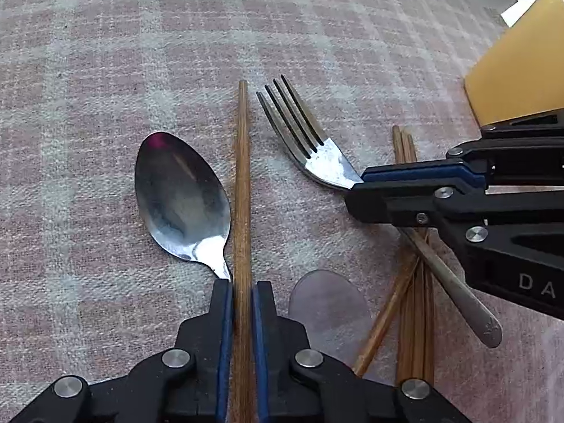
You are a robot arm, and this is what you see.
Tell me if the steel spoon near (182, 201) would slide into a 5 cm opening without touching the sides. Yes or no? yes
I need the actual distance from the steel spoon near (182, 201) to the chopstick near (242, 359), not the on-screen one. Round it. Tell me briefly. That's roughly 6 cm.
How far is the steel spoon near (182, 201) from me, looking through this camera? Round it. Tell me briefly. It's roughly 13 cm from the lens.
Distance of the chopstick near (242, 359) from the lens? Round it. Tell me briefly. The chopstick near (242, 359) sits about 11 cm away.
